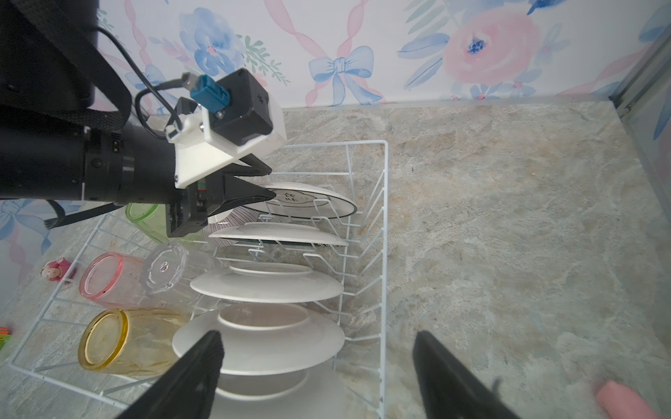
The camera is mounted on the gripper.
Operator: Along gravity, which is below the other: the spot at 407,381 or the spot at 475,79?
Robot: It's the spot at 407,381.
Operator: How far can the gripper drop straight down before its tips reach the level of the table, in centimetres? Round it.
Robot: The tips are 25 cm up.
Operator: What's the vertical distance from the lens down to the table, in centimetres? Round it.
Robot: The camera is at 36 cm.
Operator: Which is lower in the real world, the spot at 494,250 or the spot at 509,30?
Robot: It's the spot at 494,250.
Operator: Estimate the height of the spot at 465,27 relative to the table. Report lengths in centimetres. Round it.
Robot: It's 11 cm up.
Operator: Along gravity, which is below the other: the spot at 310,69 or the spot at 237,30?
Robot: The spot at 310,69 is lower.
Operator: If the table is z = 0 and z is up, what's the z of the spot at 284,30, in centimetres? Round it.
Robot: Its height is 15 cm.
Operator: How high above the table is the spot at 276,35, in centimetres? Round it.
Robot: Its height is 14 cm.
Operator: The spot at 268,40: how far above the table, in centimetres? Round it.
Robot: Its height is 14 cm.
